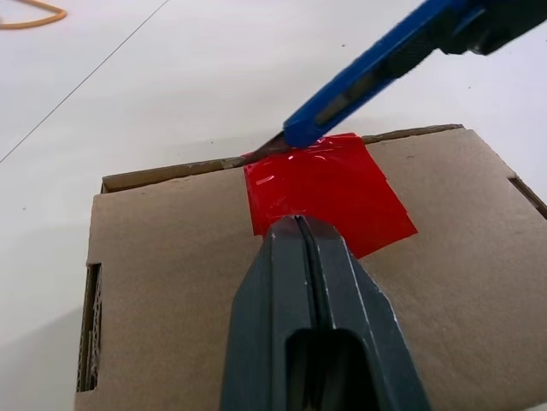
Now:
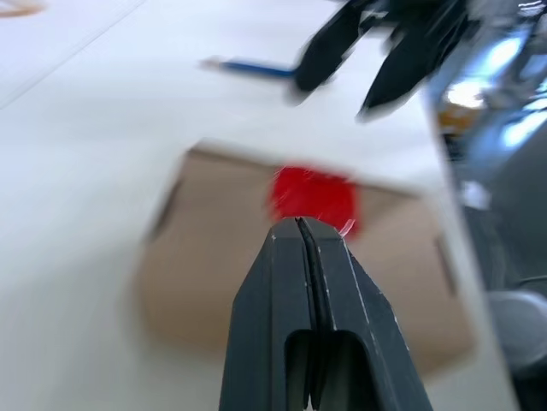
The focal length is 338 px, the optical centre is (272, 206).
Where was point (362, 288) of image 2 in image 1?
on the gripper
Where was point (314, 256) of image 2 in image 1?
on the gripper
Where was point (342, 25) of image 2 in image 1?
out of view
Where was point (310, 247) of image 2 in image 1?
on the gripper
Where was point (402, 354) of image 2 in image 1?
on the gripper
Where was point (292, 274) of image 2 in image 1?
on the gripper
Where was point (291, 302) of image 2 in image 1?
on the gripper
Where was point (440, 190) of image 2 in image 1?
out of view
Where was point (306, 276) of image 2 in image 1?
on the gripper
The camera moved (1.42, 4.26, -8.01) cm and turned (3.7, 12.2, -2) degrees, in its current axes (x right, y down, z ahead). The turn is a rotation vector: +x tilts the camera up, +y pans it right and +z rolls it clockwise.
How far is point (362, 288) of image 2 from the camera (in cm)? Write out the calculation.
Same point in image 1: it moves with the camera, so can't triangulate
Depth ≈ 6.4 cm
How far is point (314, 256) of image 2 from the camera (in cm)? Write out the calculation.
Same point in image 1: it moves with the camera, so can't triangulate
Depth ≈ 7.0 cm
